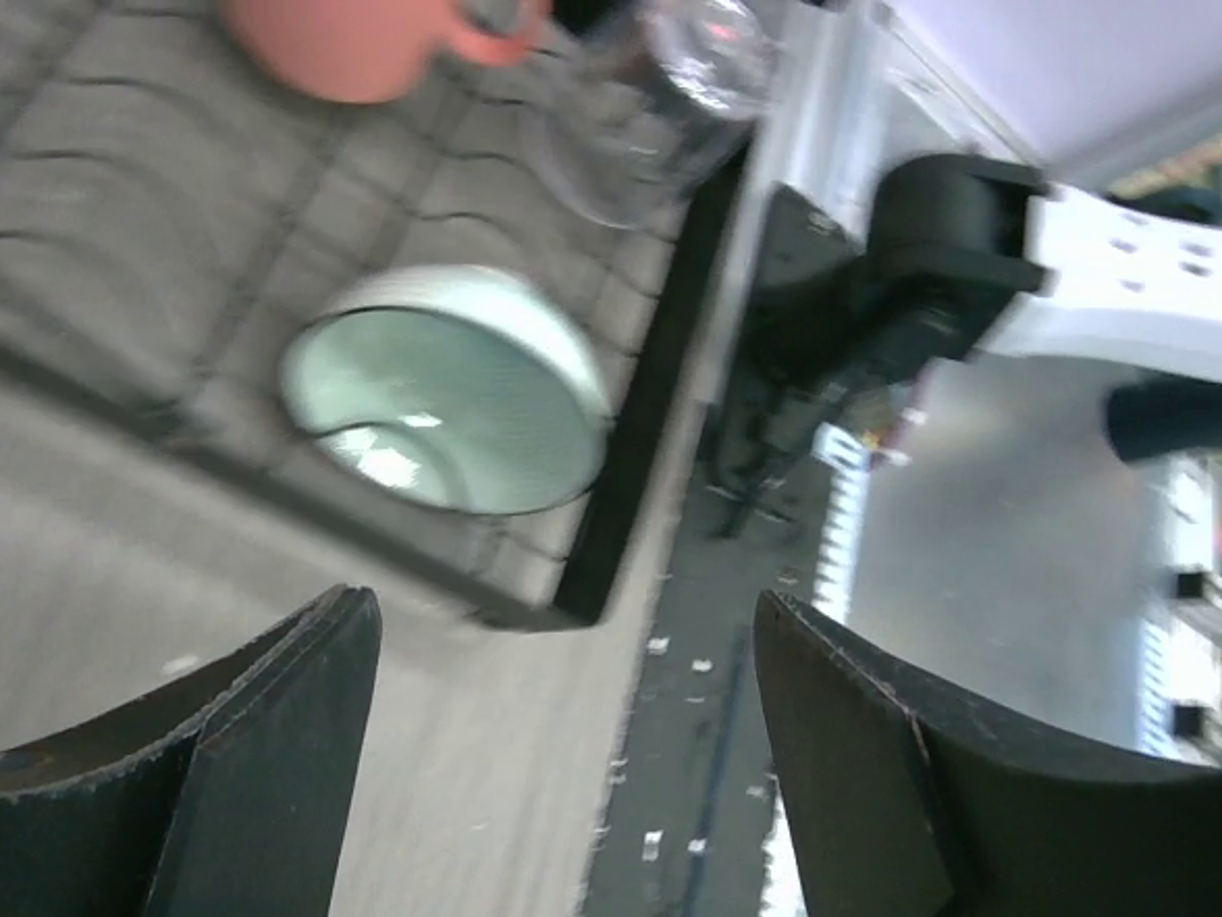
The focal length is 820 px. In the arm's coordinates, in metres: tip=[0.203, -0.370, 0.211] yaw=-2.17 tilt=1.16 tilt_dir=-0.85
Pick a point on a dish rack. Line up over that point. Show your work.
Dish rack: at (144, 213)
Where the gripper would land: (316, 645)
Offset right in the picture ≈ -0.076 m
Offset up in the picture ≈ 0.155 m
Picture right, in the arm's axes = (cos(yaw), sin(yaw)) = (cos(-2.17), sin(-2.17)) = (-0.564, -0.826)
Picture up, in the arm's axes = (-sin(yaw), cos(yaw)) = (0.826, -0.564)
Move = offset right · picture right + offset up · picture up = -0.076 · (-0.564, -0.826) + 0.155 · (0.826, -0.564) = (0.171, -0.025) m
New position = tip + move = (0.203, -0.370) + (0.171, -0.025) = (0.374, -0.395) m
Distance to move = √(0.171² + (-0.025)²) = 0.173 m
Lined up already (within 0.02 m)? 0.173 ≥ 0.02, so no
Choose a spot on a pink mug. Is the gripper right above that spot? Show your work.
Pink mug: at (337, 50)
Where the gripper would land: (316, 645)
Offset right in the picture ≈ -0.020 m, after correcting for the viewing angle (in raw pixels, the point is right of the landing spot)
Offset up in the picture ≈ 0.217 m
Picture right, in the arm's axes = (cos(yaw), sin(yaw)) = (cos(-2.17), sin(-2.17)) = (-0.564, -0.826)
Picture up, in the arm's axes = (-sin(yaw), cos(yaw)) = (0.826, -0.564)
Move = offset right · picture right + offset up · picture up = -0.020 · (-0.564, -0.826) + 0.217 · (0.826, -0.564) = (0.191, -0.106) m
New position = tip + move = (0.203, -0.370) + (0.191, -0.106) = (0.394, -0.476) m
Distance to move = √(0.191² + (-0.106)²) = 0.218 m
Lined up (within 0.02 m)? 0.218 ≥ 0.02, so no
